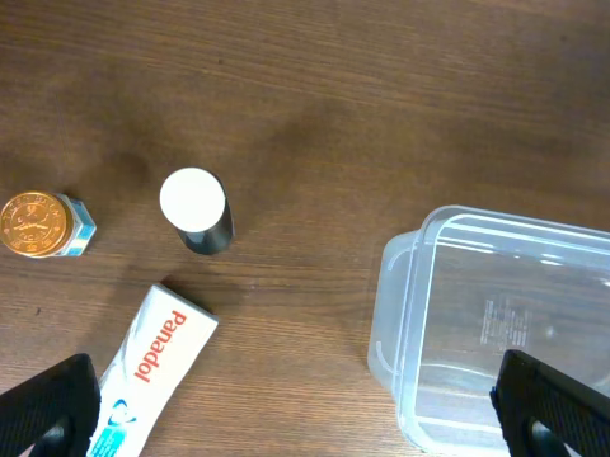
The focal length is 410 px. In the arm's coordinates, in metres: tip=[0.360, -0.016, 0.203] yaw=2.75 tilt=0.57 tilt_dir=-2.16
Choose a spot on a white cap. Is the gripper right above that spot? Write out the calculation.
White cap: at (191, 196)
Where the gripper would land: (263, 303)
Gap right in the image ≈ -0.040 m
Gap up in the image ≈ 0.059 m
Image right, in the arm's axes = (cos(yaw), sin(yaw)) = (cos(2.75), sin(2.75)) = (-0.924, 0.382)
Image up, in the arm's axes = (-sin(yaw), cos(yaw)) = (-0.382, -0.924)
Move = gap right × image right + gap up × image up = -0.040 × (-0.924, 0.382) + 0.059 × (-0.382, -0.924) = (0.014, -0.070) m
Target = tip + move = (0.360, -0.016) + (0.014, -0.070) = (0.374, -0.086) m
Length of the move = √(0.014² + (-0.070)²) = 0.071 m
Lined up (within 0.02 m)? 0.071 ≥ 0.02, so no
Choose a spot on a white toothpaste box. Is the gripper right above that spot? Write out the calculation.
White toothpaste box: at (174, 325)
Where the gripper would land: (263, 303)
Gap right in the image ≈ -0.059 m
Gap up in the image ≈ -0.012 m
Image right, in the arm's axes = (cos(yaw), sin(yaw)) = (cos(2.75), sin(2.75)) = (-0.924, 0.382)
Image up, in the arm's axes = (-sin(yaw), cos(yaw)) = (-0.382, -0.924)
Move = gap right × image right + gap up × image up = -0.059 × (-0.924, 0.382) + (-0.012) × (-0.382, -0.924) = (0.059, -0.011) m
Target = tip + move = (0.360, -0.016) + (0.059, -0.011) = (0.419, -0.027) m
Length of the move = √(0.059² + (-0.011)²) = 0.060 m
Lined up (within 0.02 m)? 0.060 ≥ 0.02, so no
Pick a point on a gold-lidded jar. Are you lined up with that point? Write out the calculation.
Gold-lidded jar: at (36, 221)
Where the gripper would land: (263, 303)
Gap right in the image ≈ -0.137 m
Gap up in the image ≈ 0.052 m
Image right, in the arm's axes = (cos(yaw), sin(yaw)) = (cos(2.75), sin(2.75)) = (-0.924, 0.382)
Image up, in the arm's axes = (-sin(yaw), cos(yaw)) = (-0.382, -0.924)
Move = gap right × image right + gap up × image up = -0.137 × (-0.924, 0.382) + 0.052 × (-0.382, -0.924) = (0.107, -0.100) m
Target = tip + move = (0.360, -0.016) + (0.107, -0.100) = (0.467, -0.116) m
Length of the move = √(0.107² + (-0.100)²) = 0.146 m
Lined up (within 0.02 m)? 0.146 ≥ 0.02, so no
